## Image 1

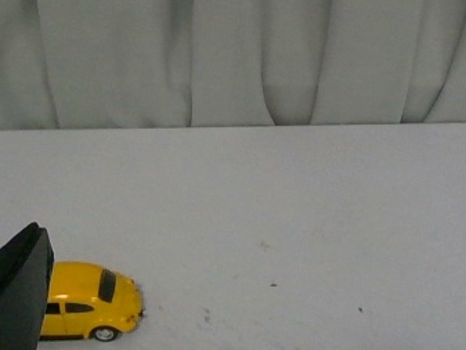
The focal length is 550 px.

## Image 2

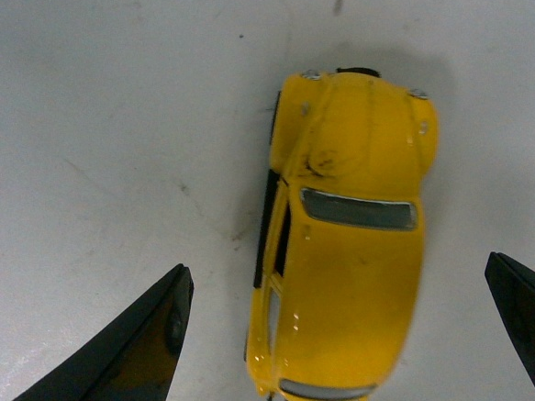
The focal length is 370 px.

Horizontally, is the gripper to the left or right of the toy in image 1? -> right
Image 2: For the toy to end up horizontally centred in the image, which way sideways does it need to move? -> left
